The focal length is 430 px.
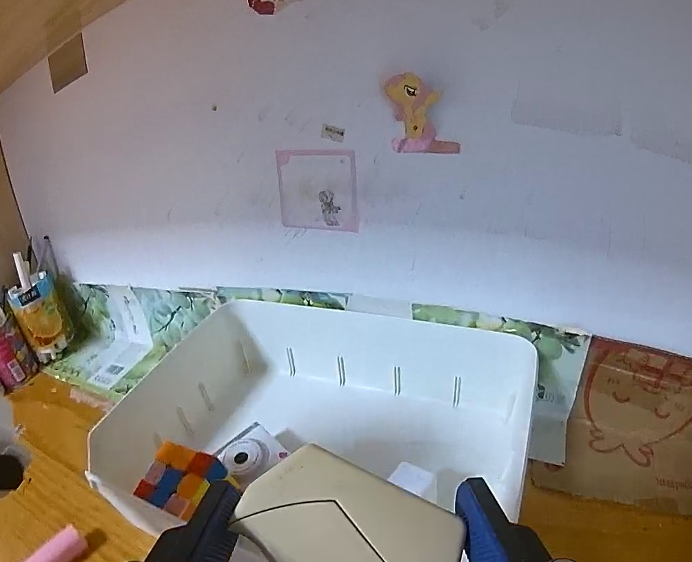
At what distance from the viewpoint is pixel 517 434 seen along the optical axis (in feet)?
0.891

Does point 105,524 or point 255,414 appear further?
point 255,414

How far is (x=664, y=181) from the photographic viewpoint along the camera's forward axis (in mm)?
234

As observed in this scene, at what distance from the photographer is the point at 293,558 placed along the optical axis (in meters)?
0.083

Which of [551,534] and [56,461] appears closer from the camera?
[551,534]

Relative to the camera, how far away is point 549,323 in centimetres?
31.8

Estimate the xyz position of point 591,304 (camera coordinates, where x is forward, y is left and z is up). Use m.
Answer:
(0.296, -0.192, -0.010)

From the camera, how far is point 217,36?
1.047 ft

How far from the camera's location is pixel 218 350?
0.426 m

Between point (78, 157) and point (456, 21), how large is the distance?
1.480ft

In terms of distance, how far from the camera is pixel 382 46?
10.99 inches

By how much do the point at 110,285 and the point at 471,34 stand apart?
51.8 cm

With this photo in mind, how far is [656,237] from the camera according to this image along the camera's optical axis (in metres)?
0.252

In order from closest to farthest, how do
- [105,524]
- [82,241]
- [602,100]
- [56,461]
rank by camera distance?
1. [602,100]
2. [105,524]
3. [56,461]
4. [82,241]

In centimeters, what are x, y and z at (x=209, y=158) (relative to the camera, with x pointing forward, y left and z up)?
(38.0, 12.7, 12.1)

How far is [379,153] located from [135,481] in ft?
1.111

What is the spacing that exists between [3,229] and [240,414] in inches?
20.63

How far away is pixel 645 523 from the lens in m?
0.236

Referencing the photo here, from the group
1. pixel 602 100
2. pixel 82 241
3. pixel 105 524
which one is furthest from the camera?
pixel 82 241

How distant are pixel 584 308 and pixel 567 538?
0.179m

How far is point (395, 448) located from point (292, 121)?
291mm

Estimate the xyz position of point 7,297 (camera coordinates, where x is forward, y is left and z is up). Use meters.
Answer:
(0.493, 0.504, 0.009)

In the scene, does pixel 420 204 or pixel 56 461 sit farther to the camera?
pixel 56 461
